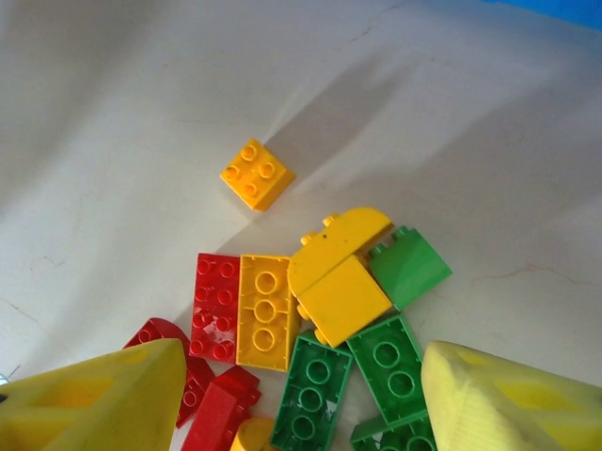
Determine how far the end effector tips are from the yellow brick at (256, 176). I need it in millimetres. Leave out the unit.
142
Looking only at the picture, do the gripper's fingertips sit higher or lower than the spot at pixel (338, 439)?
higher
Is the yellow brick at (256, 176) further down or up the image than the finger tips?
up
